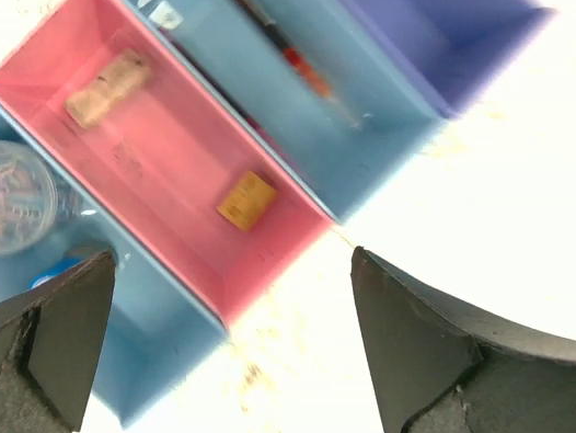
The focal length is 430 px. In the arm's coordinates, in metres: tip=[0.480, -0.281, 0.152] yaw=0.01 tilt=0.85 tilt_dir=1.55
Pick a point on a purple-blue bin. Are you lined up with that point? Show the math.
Purple-blue bin: at (440, 6)
Going straight down, the gripper lands at: (227, 230)
Error right in the picture ≈ 0.129 m
Error up in the picture ≈ 0.137 m
Picture right, in the arm's axes = (cos(yaw), sin(yaw)) = (cos(0.01), sin(0.01)) = (1.000, 0.010)
Picture up, in the arm's axes = (-sin(yaw), cos(yaw)) = (-0.010, 1.000)
Move = error right × picture right + error up × picture up = 0.129 × (1.000, 0.010) + 0.137 × (-0.010, 1.000) = (0.128, 0.138) m
Target = tip + move = (0.480, -0.281) + (0.128, 0.138) = (0.608, -0.143) m
Distance to move = √(0.128² + 0.138²) = 0.188 m
Lined up (within 0.02 m)? 0.188 ≥ 0.02, so no
